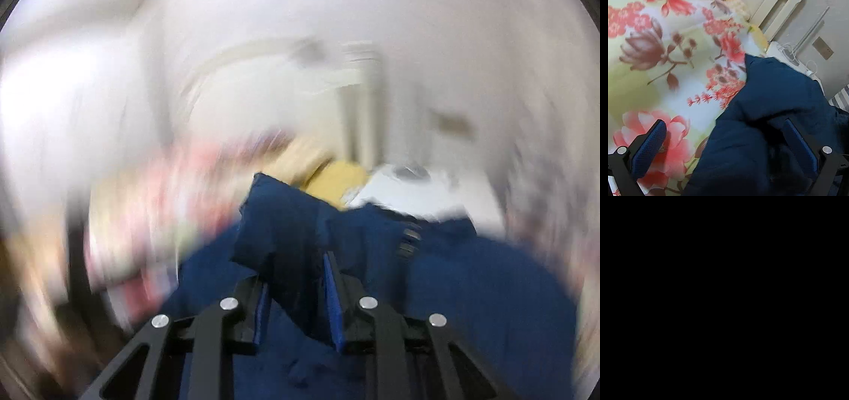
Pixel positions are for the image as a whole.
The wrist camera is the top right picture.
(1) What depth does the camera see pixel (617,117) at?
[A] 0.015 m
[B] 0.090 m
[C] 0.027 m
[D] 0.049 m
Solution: B
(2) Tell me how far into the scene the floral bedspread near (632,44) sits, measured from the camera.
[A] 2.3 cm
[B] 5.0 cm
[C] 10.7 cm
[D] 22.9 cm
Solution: C
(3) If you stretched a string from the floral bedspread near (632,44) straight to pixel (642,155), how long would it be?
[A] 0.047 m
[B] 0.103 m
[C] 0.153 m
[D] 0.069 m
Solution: B
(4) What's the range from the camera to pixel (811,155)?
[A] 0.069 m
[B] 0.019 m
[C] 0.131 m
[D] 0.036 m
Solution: A
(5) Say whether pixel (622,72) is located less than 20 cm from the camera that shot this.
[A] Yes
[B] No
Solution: A
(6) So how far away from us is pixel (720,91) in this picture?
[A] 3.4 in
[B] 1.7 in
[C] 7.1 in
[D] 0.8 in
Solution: C
